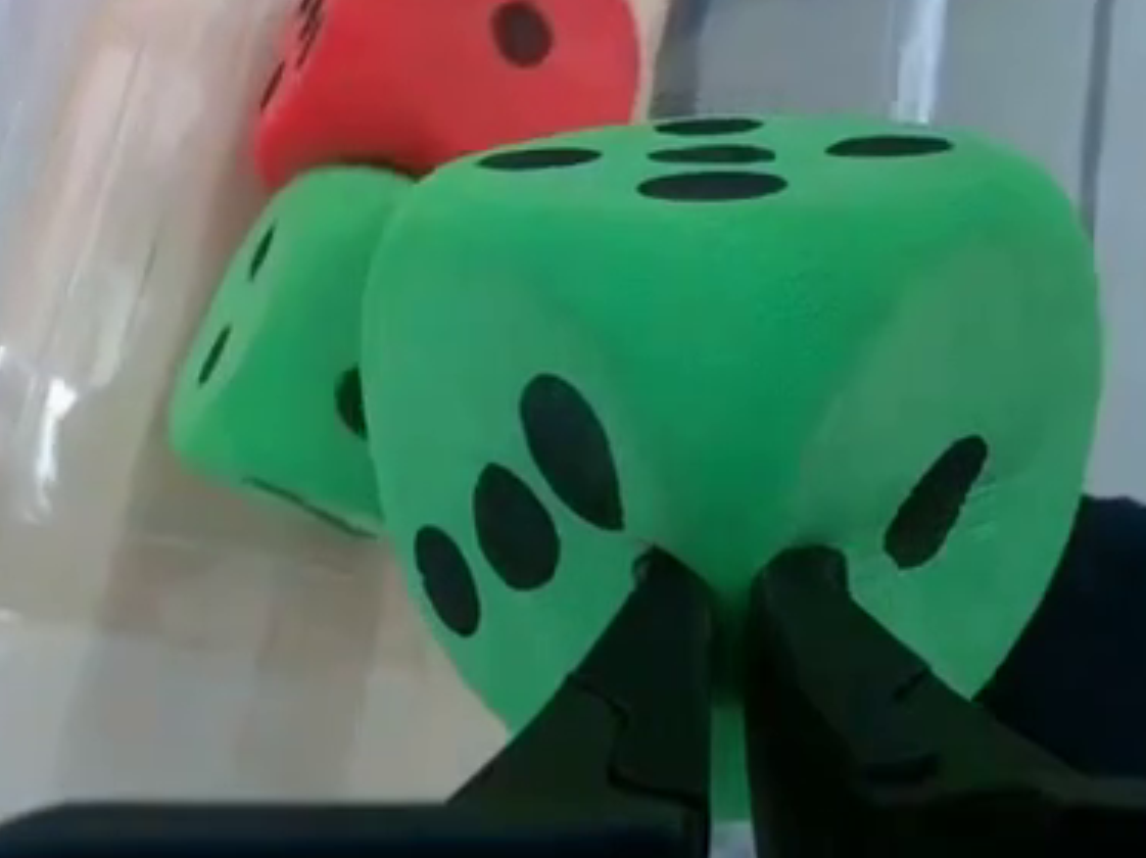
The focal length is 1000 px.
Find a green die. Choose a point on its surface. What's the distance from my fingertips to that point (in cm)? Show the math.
Where the fingertips would meet: at (704, 591), depth ≈ 11.0 cm
Green die: at (736, 326), depth ≈ 10.3 cm
Ahead = object depth - fingertip depth = 10.3 - 11.0 = -0.7 cm
Right of the fingertips ≈ 0.3 cm
Down from the fingertips ≈ -2.8 cm
Total distance = √(ahead² + right² + down²) = √((-0.7)² + 0.3² + (-2.8)²) = 2.9 cm
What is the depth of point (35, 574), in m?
0.248
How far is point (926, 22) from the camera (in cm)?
24.9
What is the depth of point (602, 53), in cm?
26.5
